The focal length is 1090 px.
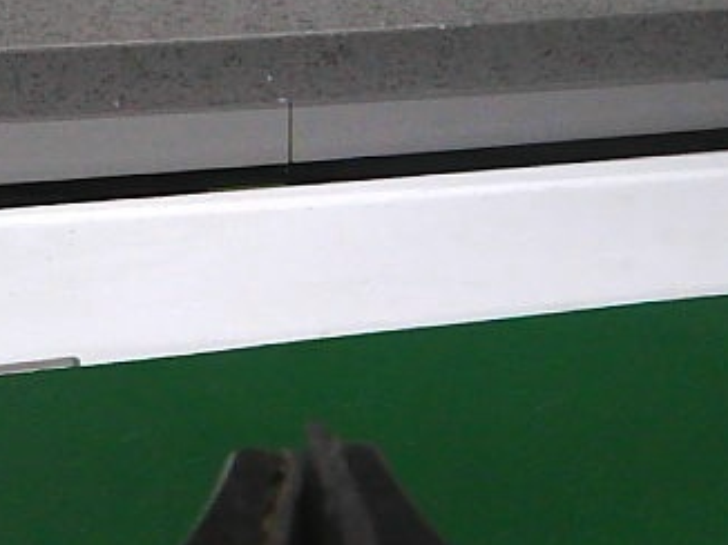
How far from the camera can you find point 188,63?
0.537 m

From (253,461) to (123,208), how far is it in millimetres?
484

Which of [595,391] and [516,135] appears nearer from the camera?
[595,391]

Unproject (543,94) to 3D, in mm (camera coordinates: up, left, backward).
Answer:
(97, -98, -605)

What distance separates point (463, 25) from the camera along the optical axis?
1.801ft

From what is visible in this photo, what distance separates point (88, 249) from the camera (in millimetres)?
557

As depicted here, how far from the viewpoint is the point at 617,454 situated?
0.386 m

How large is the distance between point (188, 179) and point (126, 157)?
3.9cm

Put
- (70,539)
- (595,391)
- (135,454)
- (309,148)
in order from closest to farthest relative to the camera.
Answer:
(70,539) → (135,454) → (595,391) → (309,148)

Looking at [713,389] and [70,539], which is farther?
[713,389]

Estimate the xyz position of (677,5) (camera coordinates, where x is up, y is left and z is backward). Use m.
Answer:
(0.135, -0.158, -0.567)

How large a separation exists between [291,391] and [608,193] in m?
0.276

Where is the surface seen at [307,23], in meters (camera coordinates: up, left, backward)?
(0.124, 0.028, -0.544)

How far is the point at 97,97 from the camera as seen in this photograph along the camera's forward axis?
54.2 centimetres

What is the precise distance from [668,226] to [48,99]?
327 millimetres

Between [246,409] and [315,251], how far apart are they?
0.591 feet

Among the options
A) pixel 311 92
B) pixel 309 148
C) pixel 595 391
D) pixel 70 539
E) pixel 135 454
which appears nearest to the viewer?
pixel 70 539

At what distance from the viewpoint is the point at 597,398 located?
405 millimetres

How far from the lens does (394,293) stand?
542mm

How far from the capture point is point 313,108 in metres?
0.581

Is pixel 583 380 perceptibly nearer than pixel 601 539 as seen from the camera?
No

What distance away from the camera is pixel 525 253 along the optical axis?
568mm

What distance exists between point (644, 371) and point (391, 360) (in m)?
0.093
